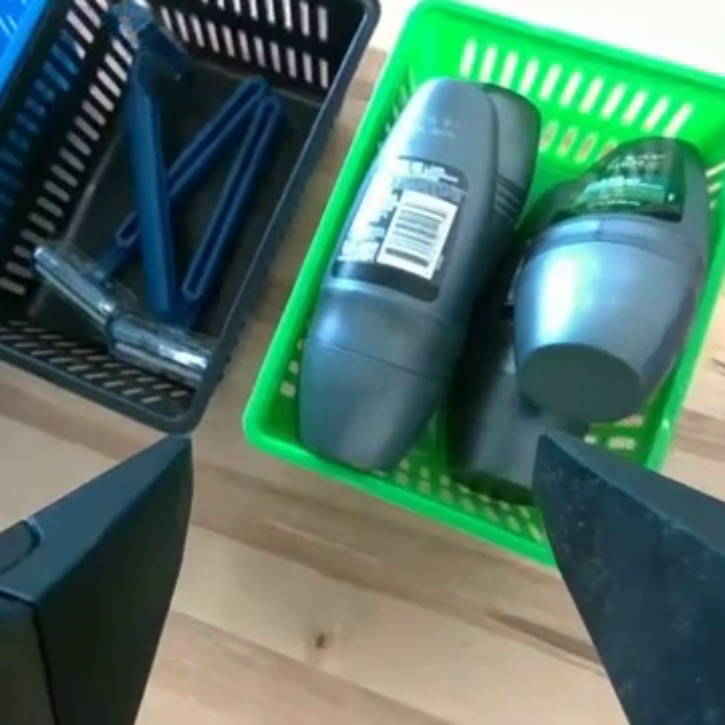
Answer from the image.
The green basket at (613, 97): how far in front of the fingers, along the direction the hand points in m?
0.135 meters
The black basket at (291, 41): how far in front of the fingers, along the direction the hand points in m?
0.173 meters
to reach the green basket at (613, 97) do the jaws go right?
Yes
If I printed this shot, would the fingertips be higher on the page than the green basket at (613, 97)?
No
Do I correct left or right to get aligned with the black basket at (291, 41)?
Left
